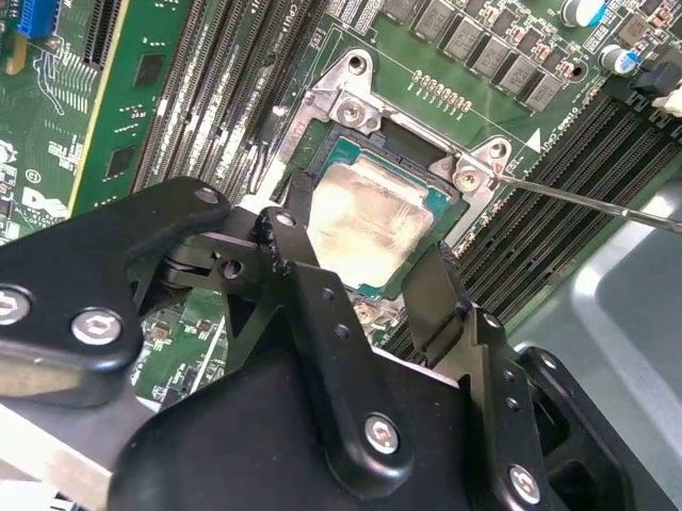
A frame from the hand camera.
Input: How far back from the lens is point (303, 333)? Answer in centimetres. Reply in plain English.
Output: I'd say 7.7 cm.
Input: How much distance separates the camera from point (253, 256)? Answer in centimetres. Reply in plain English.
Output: Depth: 10.5 cm.
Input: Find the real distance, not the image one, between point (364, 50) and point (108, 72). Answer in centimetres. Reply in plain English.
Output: It comes to 7.1 cm.
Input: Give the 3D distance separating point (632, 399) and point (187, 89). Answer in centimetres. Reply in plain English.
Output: 17.3 cm
